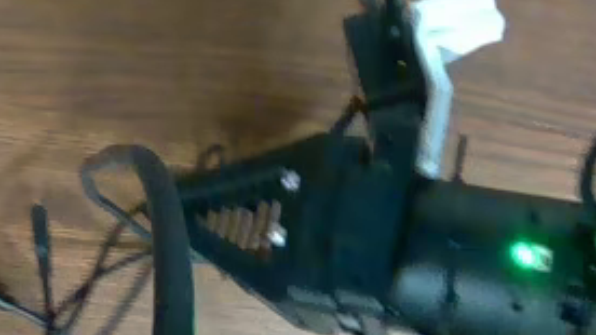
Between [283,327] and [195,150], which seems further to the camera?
[283,327]

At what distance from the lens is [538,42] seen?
41.5cm

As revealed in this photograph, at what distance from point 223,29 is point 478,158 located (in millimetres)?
157

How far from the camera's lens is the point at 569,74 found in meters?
0.42

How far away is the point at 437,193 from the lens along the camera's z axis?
257mm

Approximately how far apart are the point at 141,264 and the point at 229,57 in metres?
0.11

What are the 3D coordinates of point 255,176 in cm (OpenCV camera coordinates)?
(-1.7, 0.3, 26.8)

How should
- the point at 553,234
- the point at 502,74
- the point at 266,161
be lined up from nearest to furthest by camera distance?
the point at 553,234 → the point at 266,161 → the point at 502,74

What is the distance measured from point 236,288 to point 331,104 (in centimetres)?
10.6

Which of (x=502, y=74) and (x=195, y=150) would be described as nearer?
(x=195, y=150)

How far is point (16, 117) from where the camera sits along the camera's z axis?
0.32 metres

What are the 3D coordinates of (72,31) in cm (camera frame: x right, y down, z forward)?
(-10.7, -6.5, 32.3)

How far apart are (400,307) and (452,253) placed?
2.6cm

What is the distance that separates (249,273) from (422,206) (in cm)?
6.5

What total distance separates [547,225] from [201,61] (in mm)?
177

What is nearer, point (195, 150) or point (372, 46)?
point (372, 46)

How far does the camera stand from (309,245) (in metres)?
0.25

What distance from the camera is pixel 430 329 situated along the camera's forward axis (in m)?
0.26

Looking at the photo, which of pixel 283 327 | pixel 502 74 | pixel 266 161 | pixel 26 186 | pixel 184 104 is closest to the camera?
pixel 266 161

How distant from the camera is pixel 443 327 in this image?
0.825 ft

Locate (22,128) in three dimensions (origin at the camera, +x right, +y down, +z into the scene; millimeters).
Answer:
(-130, -19, 316)

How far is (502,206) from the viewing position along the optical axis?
252 mm

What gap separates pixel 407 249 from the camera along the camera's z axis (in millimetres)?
249
